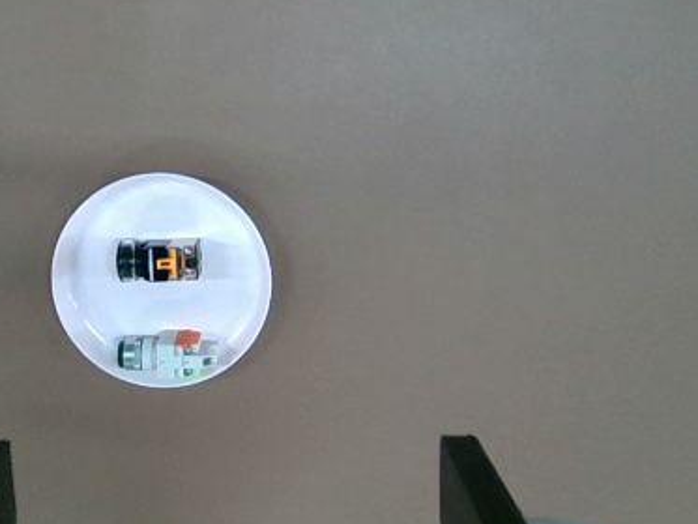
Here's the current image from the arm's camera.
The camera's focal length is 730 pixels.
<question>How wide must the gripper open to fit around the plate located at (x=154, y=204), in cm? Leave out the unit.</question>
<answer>18.3</answer>
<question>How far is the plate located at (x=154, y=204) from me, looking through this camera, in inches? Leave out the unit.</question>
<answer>23.8</answer>
